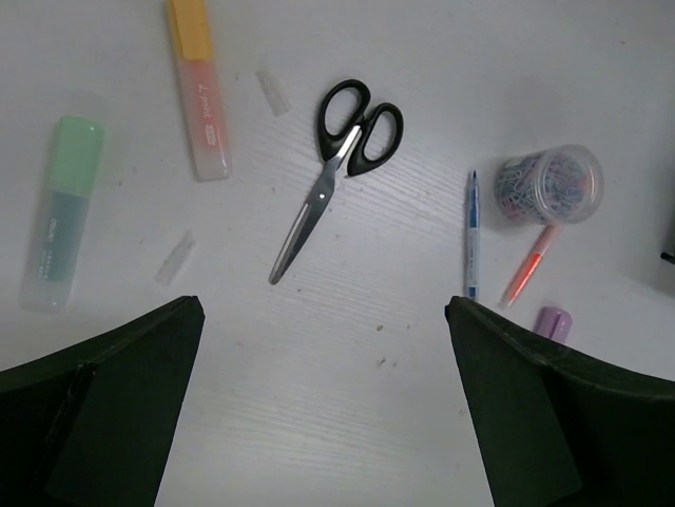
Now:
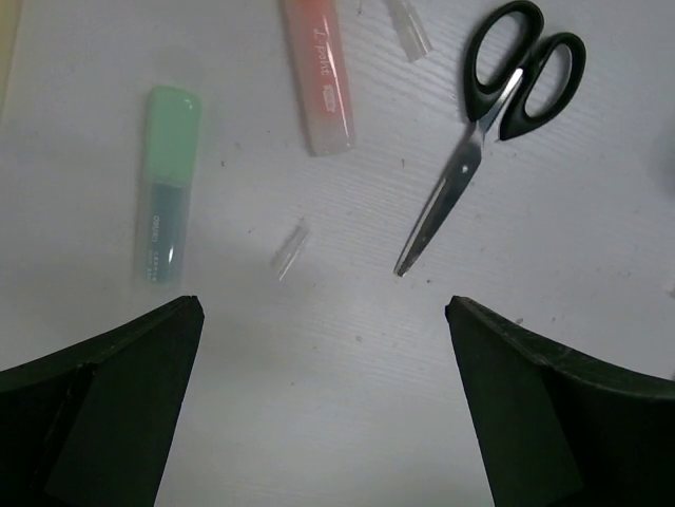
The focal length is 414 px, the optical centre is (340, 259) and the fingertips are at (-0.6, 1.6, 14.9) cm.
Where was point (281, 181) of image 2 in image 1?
[170, 200]
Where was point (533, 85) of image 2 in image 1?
[368, 137]
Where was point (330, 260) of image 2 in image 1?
[213, 268]
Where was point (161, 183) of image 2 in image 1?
[62, 192]
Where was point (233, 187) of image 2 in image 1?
[128, 203]
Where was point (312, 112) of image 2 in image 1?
[197, 146]
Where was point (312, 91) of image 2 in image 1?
[197, 129]
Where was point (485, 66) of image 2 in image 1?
[332, 122]
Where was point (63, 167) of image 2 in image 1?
out of view
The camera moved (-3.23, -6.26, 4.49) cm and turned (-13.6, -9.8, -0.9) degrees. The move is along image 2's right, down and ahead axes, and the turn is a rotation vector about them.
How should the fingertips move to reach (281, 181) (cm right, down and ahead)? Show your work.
In image 1: (170, 200)
Lens distortion: small
Corrected for the turn = (170, 200) rotated by (13.6, 9.8, 0.9) degrees = (242, 98)
Parallax in y = 98 - 181 = -83 px
Pixels from centre = 98 - 259 = -161 px
Depth = (focal length × move down - pixels from centre × move ahead) / parallax = (414 × (-6.26) - (-161) × 4.49) / (-83) = (-2591.64 - (-722.89)) / (-83) = -1868.75 / (-83) = 22.5 cm
Right of the camera = (x - centre x) × depth / focal length = (281 - 340) × 22.5 / 414 = -3.2 cm
Down from the camera = (y - centre y) × depth / focal length = (181 - 259) × 22.5 / 414 = -4.2 cm
Offset = (right, down, depth) - fingertips = (-3.2, -4.2, 22.5) - (-0.6, 1.6, 14.9) = (-2.6, -5.8, 7.6) cm
Would the fingertips close on that exact spot? no
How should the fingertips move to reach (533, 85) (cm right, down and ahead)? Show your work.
In image 1: (368, 137)
Lens distortion: small
Corrected for the turn = (368, 137) rotated by (13.6, 9.8, 0.9) degrees = (451, 15)
Parallax in x = 451 - 533 = -82 px
Pixels from centre = 451 - 340 = 111 px
Depth = (focal length × move right - pixels from centre × move ahead) / parallax = (414 × (-3.23) - 111 × 4.49) / (-82) = (-1337.22 - 498.39) / (-82) = -1835.61 / (-82) = 22.4 cm
Right of the camera = (x - centre x) × depth / focal length = (533 - 340) × 22.4 / 414 = 10.4 cm
Down from the camera = (y - centre y) × depth / focal length = (85 - 259) × 22.4 / 414 = -9.4 cm
Offset = (right, down, depth) - fingertips = (10.4, -9.4, 22.4) - (-0.6, 1.6, 14.9) = (11.0, -11.0, 7.5) cm
Would the fingertips close on that exact spot? no
